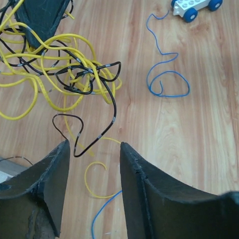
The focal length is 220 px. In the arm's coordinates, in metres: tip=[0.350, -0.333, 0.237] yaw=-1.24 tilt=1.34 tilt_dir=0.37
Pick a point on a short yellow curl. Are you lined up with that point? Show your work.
Short yellow curl: at (86, 176)
Spot straight below the gripper: (117, 190)
Offset right in the image ≈ -0.049 m
Offset up in the image ≈ 0.022 m
Image right, in the arm's axes = (cos(yaw), sin(yaw)) = (cos(-1.24), sin(-1.24)) = (0.325, -0.946)
Image up, in the arm's axes = (-sin(yaw), cos(yaw)) = (0.946, 0.325)
Move = offset right × image right + offset up × image up = -0.049 × (0.325, -0.946) + 0.022 × (0.946, 0.325) = (0.005, 0.054) m
New position = tip + move = (0.350, -0.333) + (0.005, 0.054) = (0.355, -0.279) m
Length of the move = √(0.005² + 0.054²) = 0.054 m
Lined up (within 0.02 m)? 0.054 ≥ 0.02, so no
